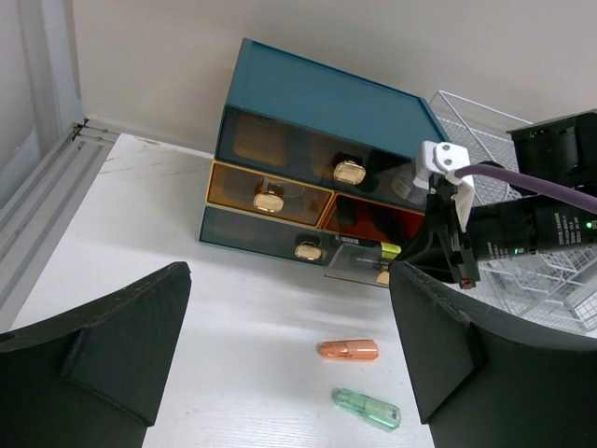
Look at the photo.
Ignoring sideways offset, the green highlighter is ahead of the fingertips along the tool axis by 2 cm.
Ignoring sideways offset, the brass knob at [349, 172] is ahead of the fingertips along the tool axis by 26 cm.
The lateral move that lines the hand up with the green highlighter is 10 cm right.
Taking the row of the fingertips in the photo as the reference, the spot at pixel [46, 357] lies below it.
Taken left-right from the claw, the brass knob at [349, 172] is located 7 cm right.
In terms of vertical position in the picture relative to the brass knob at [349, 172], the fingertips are further down.
